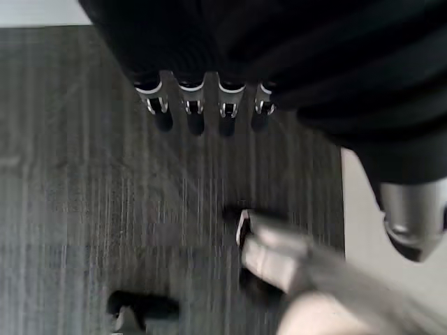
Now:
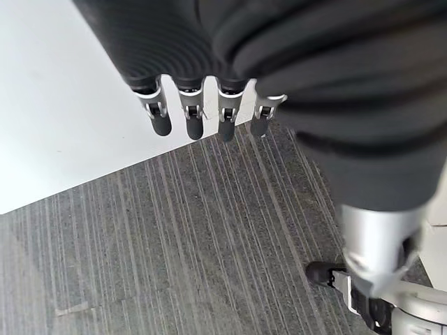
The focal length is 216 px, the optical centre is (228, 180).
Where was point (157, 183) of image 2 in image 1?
hidden
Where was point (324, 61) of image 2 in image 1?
on the gripper
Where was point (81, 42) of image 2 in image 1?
out of view
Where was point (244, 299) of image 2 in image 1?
[196, 194]
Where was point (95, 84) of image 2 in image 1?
out of view
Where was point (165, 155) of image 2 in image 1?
hidden
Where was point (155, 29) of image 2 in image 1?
on the gripper
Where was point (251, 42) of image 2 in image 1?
on the gripper
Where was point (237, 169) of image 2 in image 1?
hidden
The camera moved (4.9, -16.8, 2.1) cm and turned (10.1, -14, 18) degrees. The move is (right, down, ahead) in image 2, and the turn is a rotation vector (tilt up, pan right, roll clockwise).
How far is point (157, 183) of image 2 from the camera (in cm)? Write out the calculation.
In image 1: hidden, so can't triangulate
Depth ≈ 69.6 cm
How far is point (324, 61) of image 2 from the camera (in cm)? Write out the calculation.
In image 1: it moves with the camera, so can't triangulate
Depth ≈ 5.3 cm
